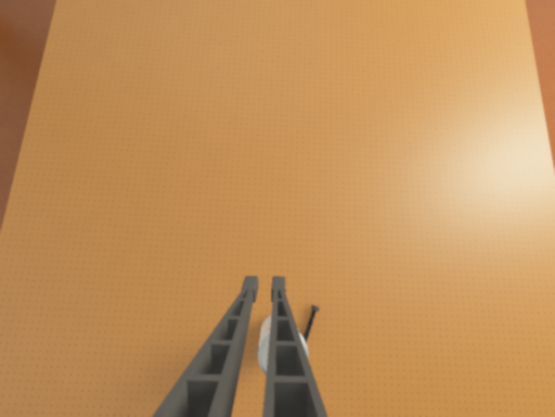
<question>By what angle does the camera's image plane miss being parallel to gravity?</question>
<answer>About 77 deg.</answer>
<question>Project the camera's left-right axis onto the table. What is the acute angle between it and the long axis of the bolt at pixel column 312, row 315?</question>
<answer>About 70 deg.</answer>
